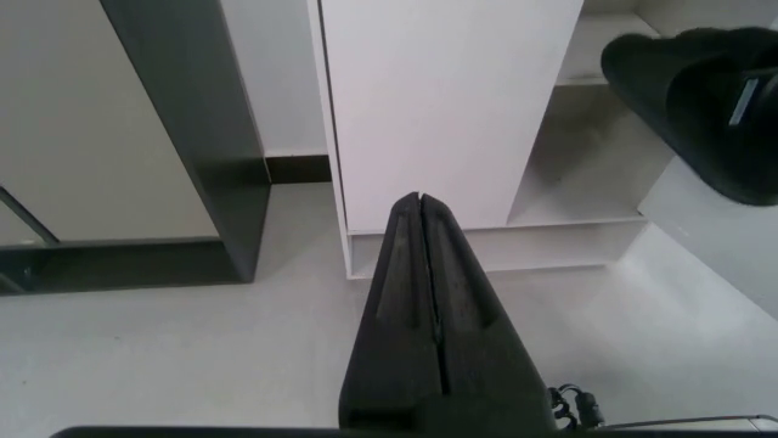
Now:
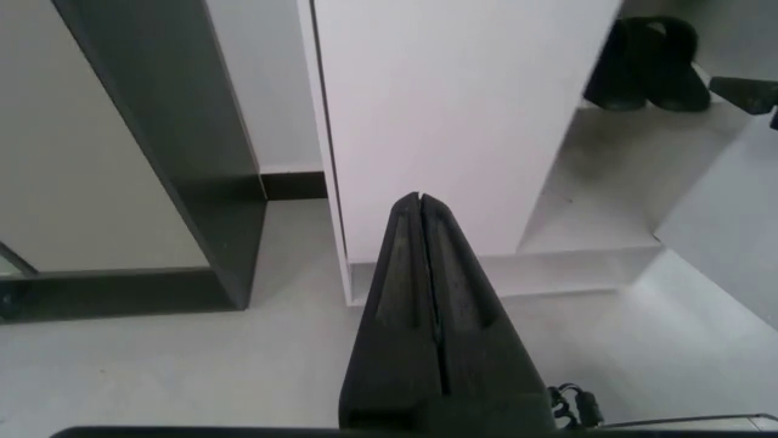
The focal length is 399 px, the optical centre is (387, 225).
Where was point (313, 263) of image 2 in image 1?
[315, 241]
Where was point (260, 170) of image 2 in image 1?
[265, 154]
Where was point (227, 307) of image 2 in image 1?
[235, 280]
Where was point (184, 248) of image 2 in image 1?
[197, 220]
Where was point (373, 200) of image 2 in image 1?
[372, 171]
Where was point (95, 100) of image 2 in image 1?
[121, 72]
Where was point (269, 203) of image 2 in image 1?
[273, 186]
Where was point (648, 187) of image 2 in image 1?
[631, 166]
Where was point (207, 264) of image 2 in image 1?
[217, 235]
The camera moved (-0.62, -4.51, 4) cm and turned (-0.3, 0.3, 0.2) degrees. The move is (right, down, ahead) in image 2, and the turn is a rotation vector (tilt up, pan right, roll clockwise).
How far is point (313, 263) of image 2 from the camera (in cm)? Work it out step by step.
Same point in image 1: (315, 241)
Lens distortion: small
Corrected for the turn = (315, 241) rotated by (0.3, -0.3, -0.2) degrees = (313, 239)
Shift in y = 239 - 263 = -24 px
Pixels from centre = 239 - 225 = 14 px
Depth = (focal length * move down - pixels from centre * move ahead) / shift = (399 * (-4.51) - 14 * 4) / (-24) = (-1799.49 - 56) / (-24) = -1855.49 / (-24) = 77.3 cm
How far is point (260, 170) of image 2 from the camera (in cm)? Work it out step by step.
Same point in image 1: (265, 154)
Lens distortion: small
Corrected for the turn = (265, 154) rotated by (0.3, -0.3, -0.2) degrees = (262, 152)
Shift in y = 152 - 170 = -18 px
Pixels from centre = 152 - 225 = -73 px
Depth = (focal length * move down - pixels from centre * move ahead) / shift = (399 * (-4.51) - (-73) * 4) / (-18) = (-1799.49 - (-292)) / (-18) = -1507.49 / (-18) = 83.7 cm
